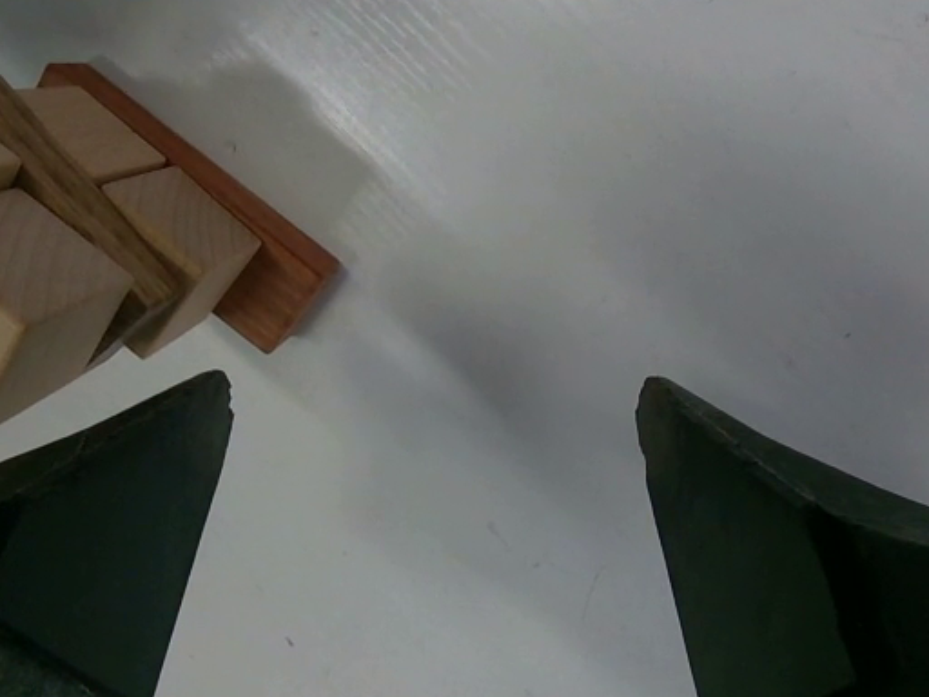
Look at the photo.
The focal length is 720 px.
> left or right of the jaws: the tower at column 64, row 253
left
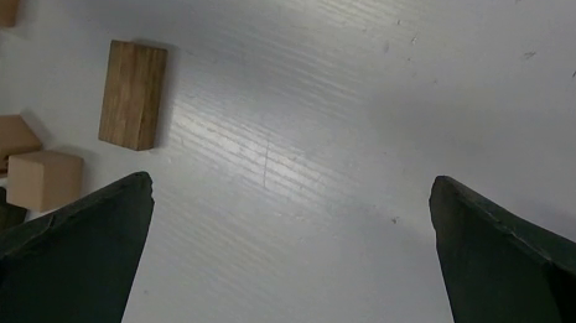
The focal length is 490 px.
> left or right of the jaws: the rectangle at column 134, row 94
left
